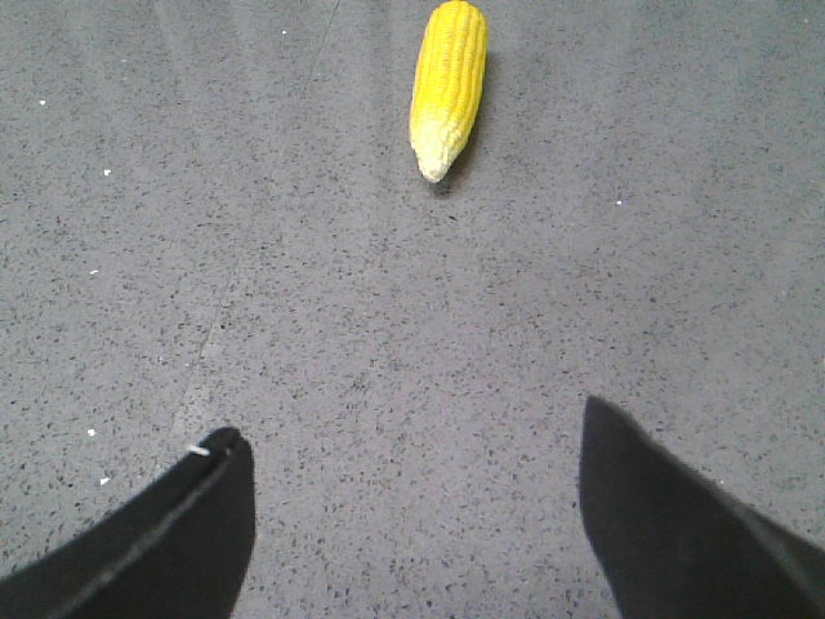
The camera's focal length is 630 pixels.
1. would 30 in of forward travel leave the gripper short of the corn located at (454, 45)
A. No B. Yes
A
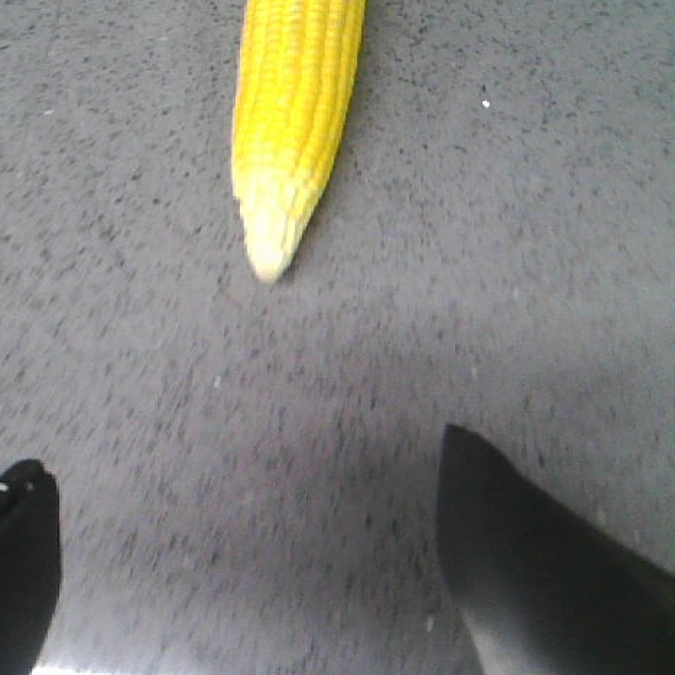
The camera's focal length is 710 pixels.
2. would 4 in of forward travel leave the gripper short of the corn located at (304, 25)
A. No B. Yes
B
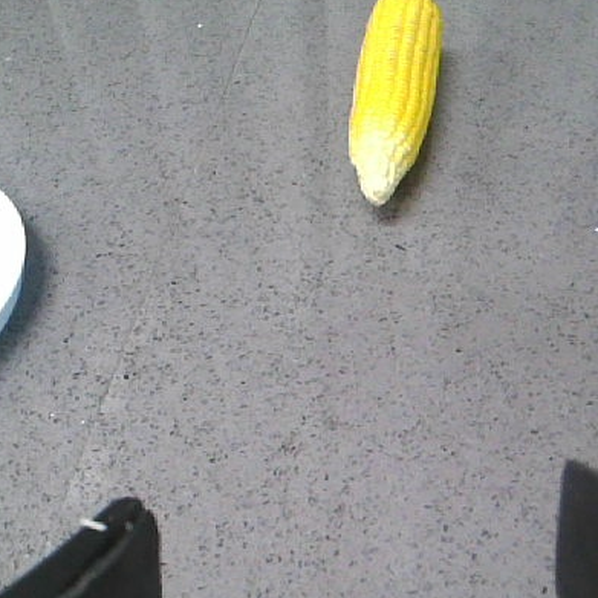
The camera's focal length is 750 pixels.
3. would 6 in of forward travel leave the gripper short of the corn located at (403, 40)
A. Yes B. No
A
